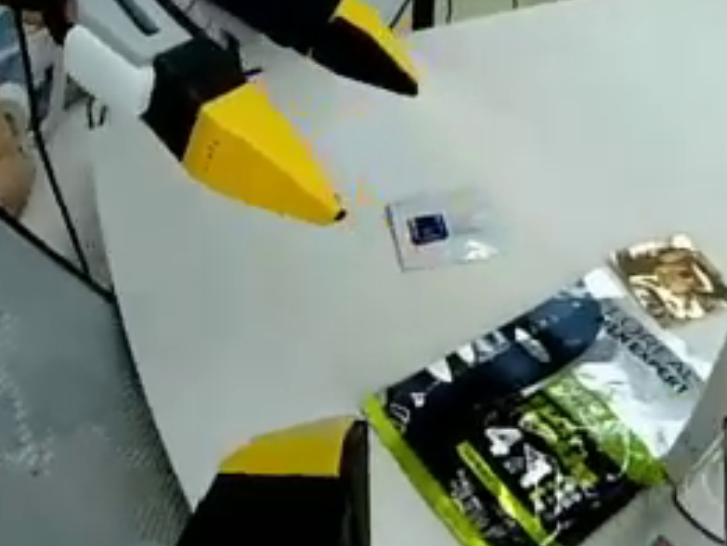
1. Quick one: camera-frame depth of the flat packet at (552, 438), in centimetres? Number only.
25.8
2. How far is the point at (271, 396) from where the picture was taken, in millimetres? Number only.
294
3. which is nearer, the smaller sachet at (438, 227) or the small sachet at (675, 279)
small sachet
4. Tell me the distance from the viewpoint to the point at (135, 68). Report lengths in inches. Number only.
5.9
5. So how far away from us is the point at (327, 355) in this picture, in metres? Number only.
0.309
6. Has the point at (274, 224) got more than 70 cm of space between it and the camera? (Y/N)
N
